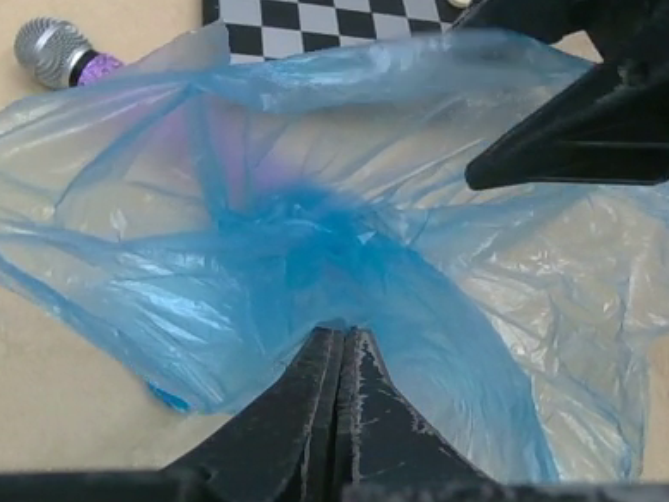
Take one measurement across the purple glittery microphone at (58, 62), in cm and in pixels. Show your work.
Actual size ≈ 4.7 cm
Endpoints: (43, 83), (82, 32)
Size in the image = sqrt((82 - 43)^2 + (83 - 32)^2) = 64 px
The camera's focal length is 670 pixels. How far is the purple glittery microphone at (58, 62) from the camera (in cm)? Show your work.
Distance = focal length * actual size / size in the image = 670 * 4.7 / 64 = 49.2 cm
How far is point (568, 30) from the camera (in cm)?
30.3
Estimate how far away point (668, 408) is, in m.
0.548
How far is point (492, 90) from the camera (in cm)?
27.0
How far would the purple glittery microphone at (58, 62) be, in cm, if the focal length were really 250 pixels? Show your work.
Distance = focal length * actual size / size in the image = 250 * 4.7 / 64 = 18.4 cm
